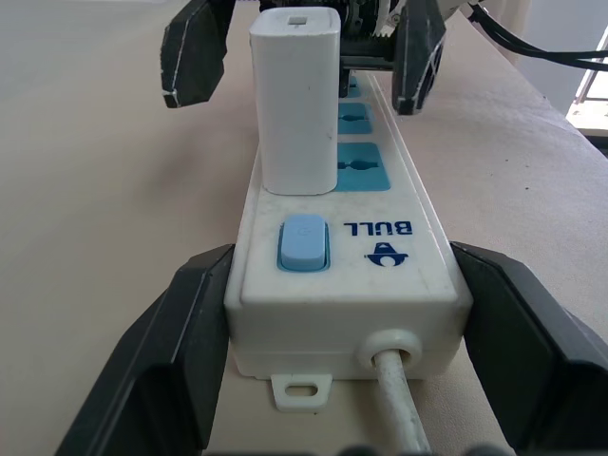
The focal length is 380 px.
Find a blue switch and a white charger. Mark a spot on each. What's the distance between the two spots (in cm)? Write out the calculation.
Blue switch: pixel (301, 242), depth ~ 9.5 cm
White charger: pixel (295, 99), depth ~ 9.7 cm
Offset in the image plane ~ 3.7 cm
Depth offset = 9.7 - 9.5 = 0.2 cm
Distance = sqrt(offset in the image plane**2 + depth offset**2) = sqrt(3.7**2 + 0.2**2) = 3.7 cm
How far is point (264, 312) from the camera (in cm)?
8.6
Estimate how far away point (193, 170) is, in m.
0.192
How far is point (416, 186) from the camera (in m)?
0.120
